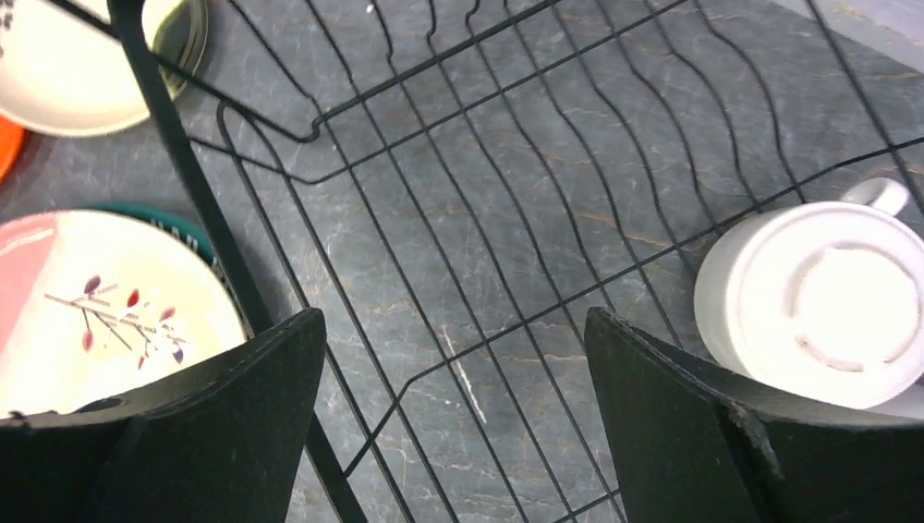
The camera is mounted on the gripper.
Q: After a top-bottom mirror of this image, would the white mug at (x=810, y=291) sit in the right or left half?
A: Right.
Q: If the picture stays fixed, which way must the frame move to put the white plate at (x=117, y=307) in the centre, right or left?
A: Left.
